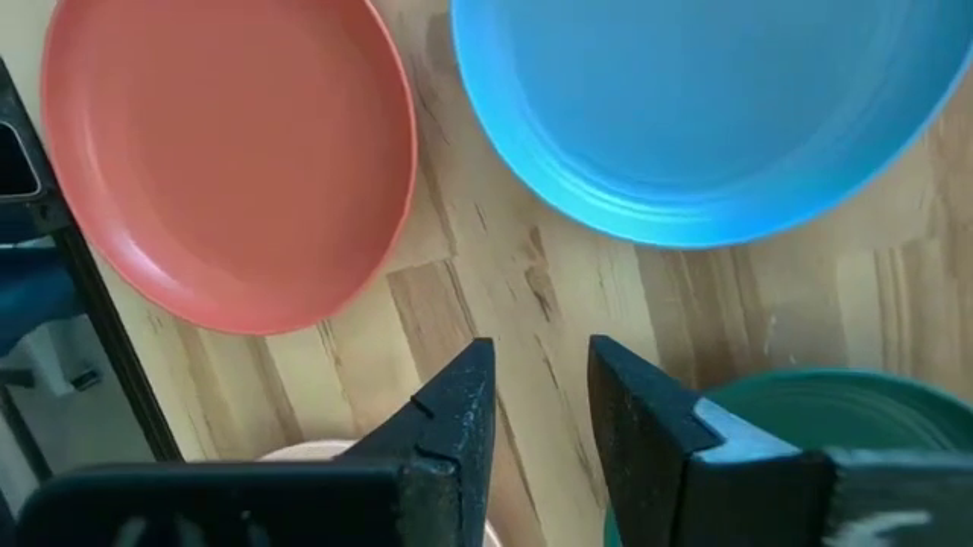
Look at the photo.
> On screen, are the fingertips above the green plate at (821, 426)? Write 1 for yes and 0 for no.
1
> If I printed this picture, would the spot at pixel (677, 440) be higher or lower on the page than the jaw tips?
lower
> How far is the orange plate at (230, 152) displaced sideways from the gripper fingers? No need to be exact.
15 cm left
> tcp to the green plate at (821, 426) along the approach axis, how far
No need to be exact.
11 cm
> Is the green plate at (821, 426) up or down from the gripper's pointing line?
down
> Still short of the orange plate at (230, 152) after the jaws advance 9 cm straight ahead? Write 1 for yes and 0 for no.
1
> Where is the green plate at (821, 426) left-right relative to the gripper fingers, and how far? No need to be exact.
16 cm right
